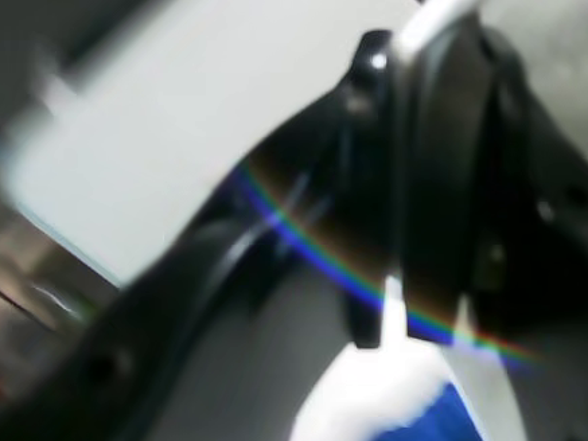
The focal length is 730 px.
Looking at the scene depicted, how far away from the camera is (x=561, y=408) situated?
3.20 inches

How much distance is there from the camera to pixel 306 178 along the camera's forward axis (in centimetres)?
8.8

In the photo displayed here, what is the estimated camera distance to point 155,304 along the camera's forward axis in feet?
0.24

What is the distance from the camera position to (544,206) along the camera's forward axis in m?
0.08

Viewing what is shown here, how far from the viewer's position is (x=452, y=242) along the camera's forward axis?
0.302 ft

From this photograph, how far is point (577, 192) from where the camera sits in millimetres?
83

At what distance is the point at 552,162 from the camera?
0.09 meters

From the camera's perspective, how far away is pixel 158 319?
0.07 meters
